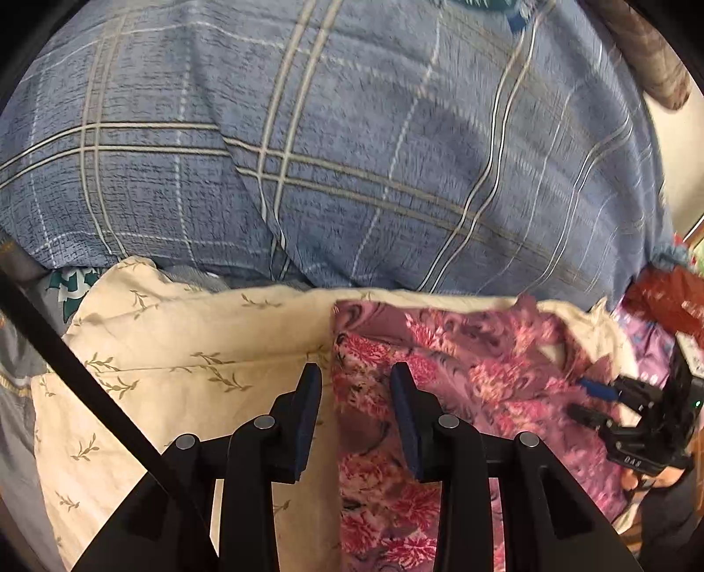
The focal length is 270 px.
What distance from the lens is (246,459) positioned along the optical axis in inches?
2.15

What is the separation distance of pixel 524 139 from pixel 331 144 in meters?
0.150

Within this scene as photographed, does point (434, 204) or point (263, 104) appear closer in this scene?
point (263, 104)

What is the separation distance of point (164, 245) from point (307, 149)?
0.362 ft

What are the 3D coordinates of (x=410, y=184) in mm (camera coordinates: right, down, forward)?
(35, -69, 160)

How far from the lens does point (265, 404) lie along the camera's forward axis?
0.129 metres

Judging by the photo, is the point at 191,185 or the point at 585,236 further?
the point at 585,236

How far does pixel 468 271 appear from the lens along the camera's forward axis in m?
0.211

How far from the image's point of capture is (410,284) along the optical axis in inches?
8.20

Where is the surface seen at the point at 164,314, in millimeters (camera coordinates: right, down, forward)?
(-105, 11, 123)

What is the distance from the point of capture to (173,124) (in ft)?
0.341

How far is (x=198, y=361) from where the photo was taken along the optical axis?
0.128 meters

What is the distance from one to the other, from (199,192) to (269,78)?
77 millimetres

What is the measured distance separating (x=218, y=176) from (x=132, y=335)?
0.101 m

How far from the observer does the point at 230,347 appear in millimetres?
139

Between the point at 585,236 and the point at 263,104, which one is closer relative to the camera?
the point at 263,104

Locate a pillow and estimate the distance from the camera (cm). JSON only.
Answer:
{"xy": [185, 352], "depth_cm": 12.4}

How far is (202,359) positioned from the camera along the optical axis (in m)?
0.129
